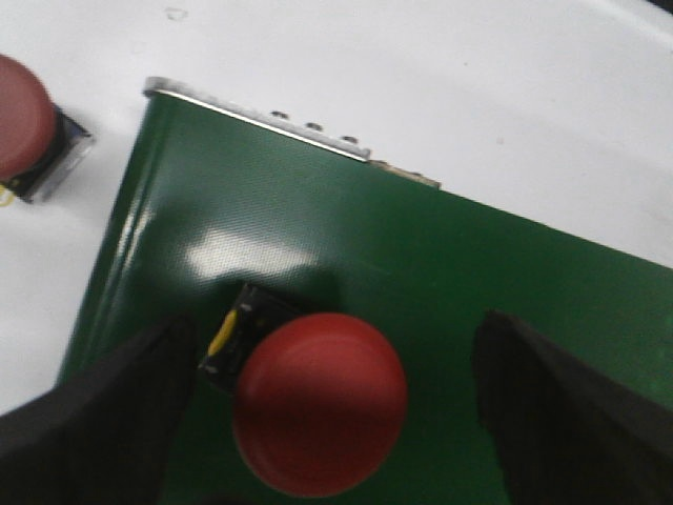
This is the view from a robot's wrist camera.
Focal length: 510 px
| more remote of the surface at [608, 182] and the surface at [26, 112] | The surface at [608, 182] |
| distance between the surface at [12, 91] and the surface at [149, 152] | 42 mm |
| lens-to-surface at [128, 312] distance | 169 mm |
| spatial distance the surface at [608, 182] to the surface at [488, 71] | 102 mm |
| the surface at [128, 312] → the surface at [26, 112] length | 68 mm |
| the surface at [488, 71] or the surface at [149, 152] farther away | The surface at [488, 71] |
